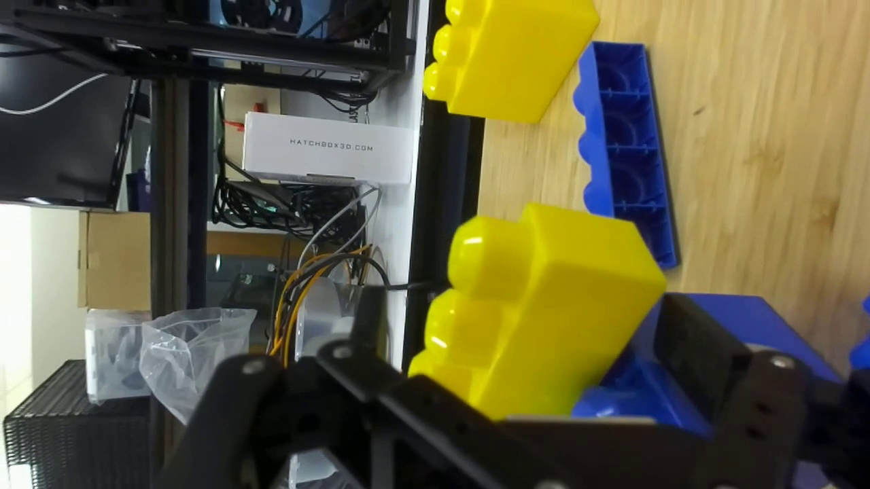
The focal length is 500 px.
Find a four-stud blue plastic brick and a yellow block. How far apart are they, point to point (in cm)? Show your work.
Four-stud blue plastic brick: pixel (627, 194), depth ≈ 27.1 cm
Yellow block: pixel (557, 279), depth ≈ 15.4 cm
Gap in the image plane ≈ 7.6 cm
Depth gap = 27.1 - 15.4 = 11.7 cm
Straight-line distance = sqrt(gap in the image plane^2 + depth gap^2) = sqrt(7.6^2 + 11.7^2) = 14.0 cm
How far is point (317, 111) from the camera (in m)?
1.12
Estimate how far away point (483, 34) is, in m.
0.33
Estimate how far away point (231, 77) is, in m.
0.96
